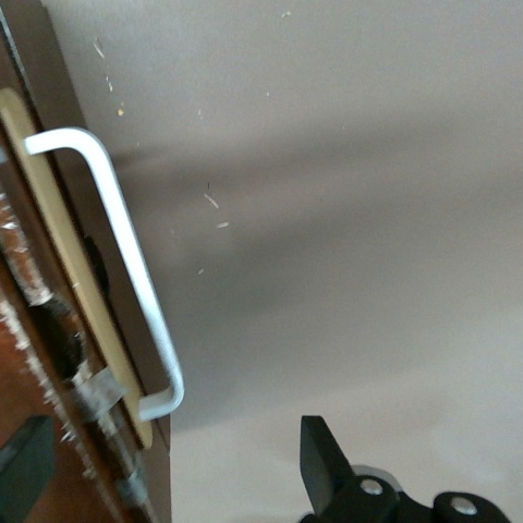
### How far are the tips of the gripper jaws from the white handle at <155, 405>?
approx. 0.081 metres

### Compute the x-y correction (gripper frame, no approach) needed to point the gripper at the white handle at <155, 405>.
left 0.018 metres, then down 0.024 metres

